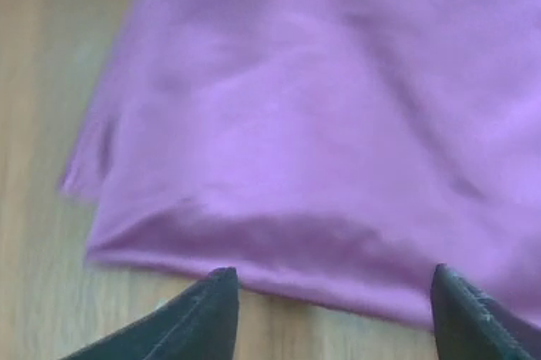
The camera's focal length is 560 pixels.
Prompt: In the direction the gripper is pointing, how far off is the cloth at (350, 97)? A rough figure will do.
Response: Around 0.15 meters to go.

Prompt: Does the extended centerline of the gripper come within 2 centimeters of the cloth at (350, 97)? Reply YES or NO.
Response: NO

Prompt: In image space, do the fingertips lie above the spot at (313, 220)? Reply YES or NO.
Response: NO.

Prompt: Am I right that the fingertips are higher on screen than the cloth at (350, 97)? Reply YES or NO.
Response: NO.

